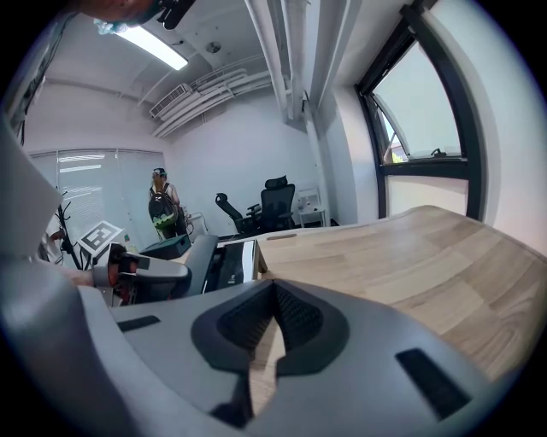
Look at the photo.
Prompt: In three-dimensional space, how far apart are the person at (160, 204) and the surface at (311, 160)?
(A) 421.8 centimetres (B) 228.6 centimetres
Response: B

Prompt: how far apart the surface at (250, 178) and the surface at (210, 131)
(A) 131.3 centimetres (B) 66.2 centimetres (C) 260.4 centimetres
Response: A

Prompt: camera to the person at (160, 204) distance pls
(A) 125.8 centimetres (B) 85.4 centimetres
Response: A

